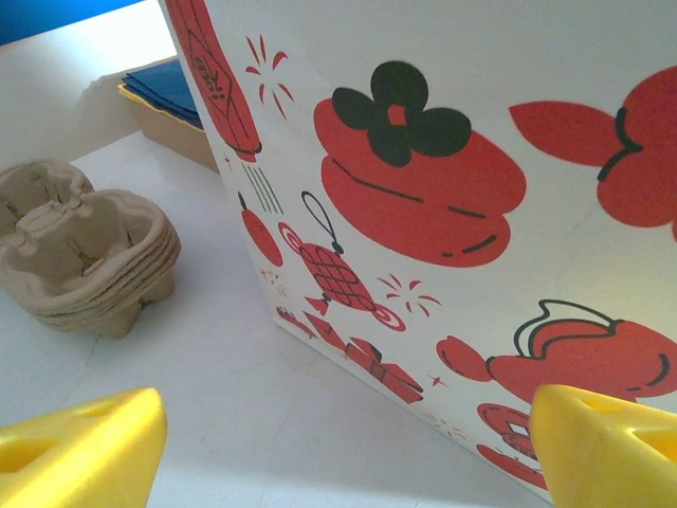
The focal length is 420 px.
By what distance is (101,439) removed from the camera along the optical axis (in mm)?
72

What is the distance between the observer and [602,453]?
69 mm

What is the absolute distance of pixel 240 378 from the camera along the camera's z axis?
27.6 centimetres

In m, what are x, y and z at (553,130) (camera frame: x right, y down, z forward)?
(0.046, -0.026, 0.088)

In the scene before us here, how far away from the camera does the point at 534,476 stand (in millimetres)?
198

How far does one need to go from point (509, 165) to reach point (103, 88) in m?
0.575

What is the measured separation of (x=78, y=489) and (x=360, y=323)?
0.502 ft

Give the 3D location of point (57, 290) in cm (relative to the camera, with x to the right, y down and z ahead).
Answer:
(-18.9, 2.5, 27.7)

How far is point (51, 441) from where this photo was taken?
70 millimetres

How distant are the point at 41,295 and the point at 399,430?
23.5 cm

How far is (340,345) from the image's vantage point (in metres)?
0.249

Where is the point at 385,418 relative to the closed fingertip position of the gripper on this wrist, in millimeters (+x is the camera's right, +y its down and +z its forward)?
(26, 63, 153)

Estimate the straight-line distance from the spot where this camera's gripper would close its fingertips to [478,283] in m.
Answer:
0.064

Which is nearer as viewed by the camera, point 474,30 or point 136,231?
point 474,30

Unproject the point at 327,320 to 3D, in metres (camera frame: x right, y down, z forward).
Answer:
(-0.007, 0.038, 0.235)

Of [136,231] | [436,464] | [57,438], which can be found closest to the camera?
[57,438]

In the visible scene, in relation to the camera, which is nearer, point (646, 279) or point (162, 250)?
point (646, 279)

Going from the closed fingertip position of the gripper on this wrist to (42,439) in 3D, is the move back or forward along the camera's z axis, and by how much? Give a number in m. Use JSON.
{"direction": "back", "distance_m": 0.022}

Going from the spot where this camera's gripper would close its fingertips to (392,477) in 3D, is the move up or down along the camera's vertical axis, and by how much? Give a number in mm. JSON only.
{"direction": "down", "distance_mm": 86}

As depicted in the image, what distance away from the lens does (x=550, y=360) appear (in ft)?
0.439

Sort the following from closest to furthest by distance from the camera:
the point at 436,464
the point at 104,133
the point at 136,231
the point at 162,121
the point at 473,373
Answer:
the point at 473,373, the point at 436,464, the point at 136,231, the point at 162,121, the point at 104,133

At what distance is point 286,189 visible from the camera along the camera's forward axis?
17.3 centimetres

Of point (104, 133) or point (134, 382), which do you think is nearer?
point (134, 382)

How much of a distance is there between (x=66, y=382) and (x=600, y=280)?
1.075ft

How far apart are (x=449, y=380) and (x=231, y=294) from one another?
0.196 meters

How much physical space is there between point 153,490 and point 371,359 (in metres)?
0.144

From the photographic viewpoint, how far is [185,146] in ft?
1.516
